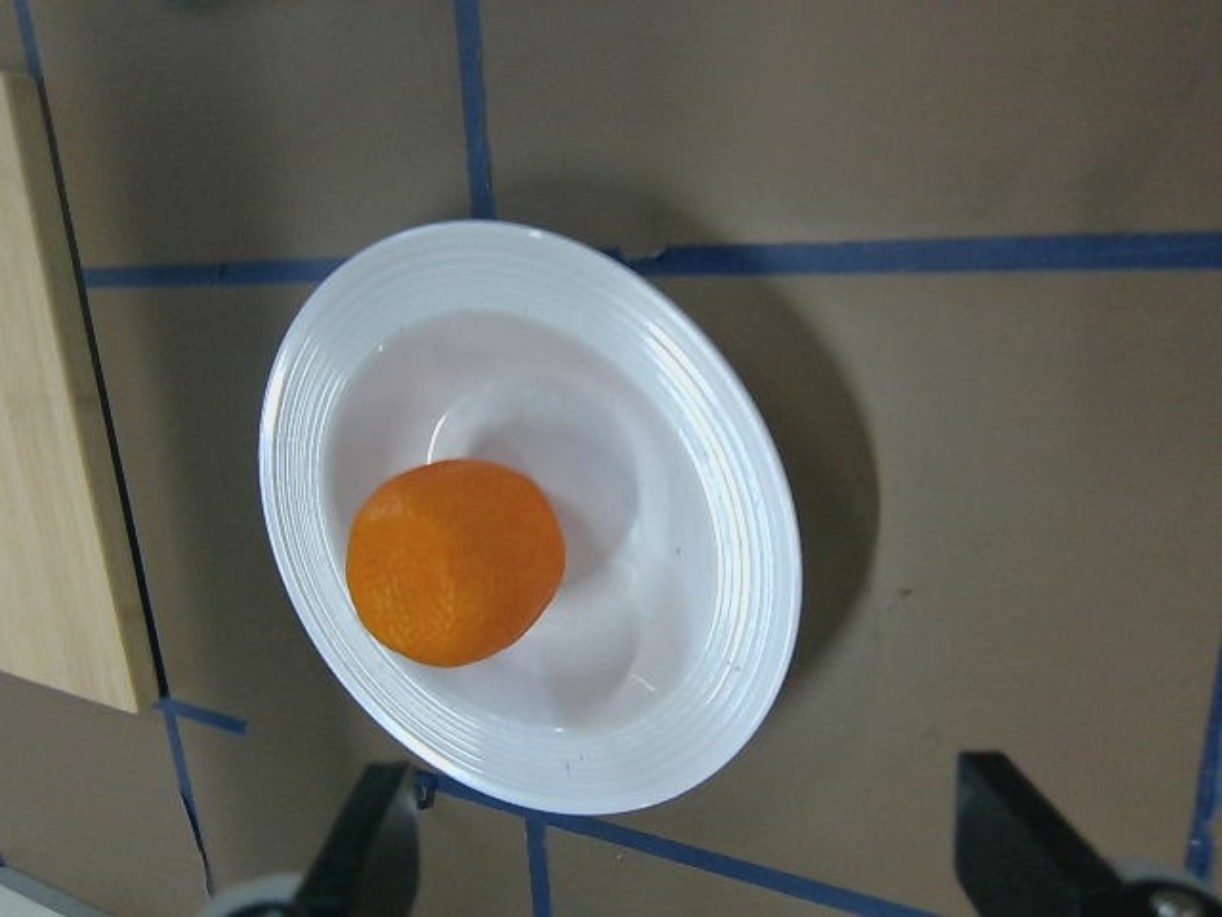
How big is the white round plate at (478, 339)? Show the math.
True span ≈ 22.1 cm
Edge pixels: (363, 251), (696, 784)
Span in pixels = √((696 − 363)² + (784 − 251)²) = 628 px
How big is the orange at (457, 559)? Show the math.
True span ≈ 7.6 cm
Edge pixels: (353, 601), (557, 520)
Span in pixels = √((557 − 353)² + (601 − 520)²) = 219 px
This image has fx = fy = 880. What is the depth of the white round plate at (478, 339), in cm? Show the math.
Depth = focal length × true span ÷ span in pixels = 880 × 22.1 ÷ 628 = 31.0 cm
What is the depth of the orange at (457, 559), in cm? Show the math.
Depth = focal length × true span ÷ span in pixels = 880 × 7.6 ÷ 219 = 30.5 cm
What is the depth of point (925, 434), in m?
0.274
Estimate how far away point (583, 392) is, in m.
0.308
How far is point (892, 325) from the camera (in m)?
0.270
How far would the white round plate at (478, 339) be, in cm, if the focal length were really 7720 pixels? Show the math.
Depth = focal length × true span ÷ span in pixels = 7720 × 22.1 ÷ 628 = 271.7 cm
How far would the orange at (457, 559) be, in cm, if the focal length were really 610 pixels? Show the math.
Depth = focal length × true span ÷ span in pixels = 610 × 7.6 ÷ 219 = 21.2 cm
